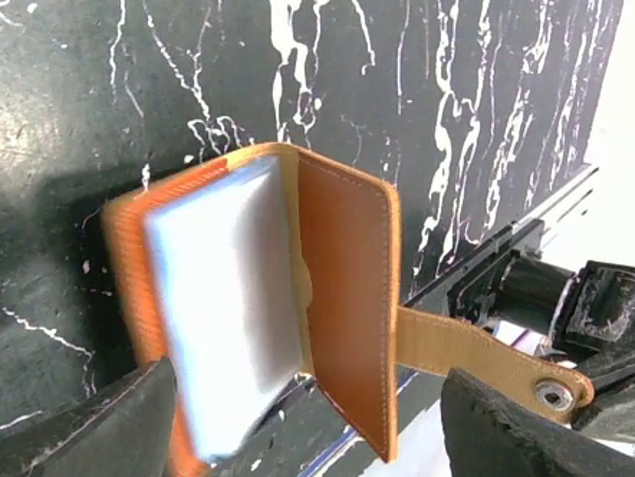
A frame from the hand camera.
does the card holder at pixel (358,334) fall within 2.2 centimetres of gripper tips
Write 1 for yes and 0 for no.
0
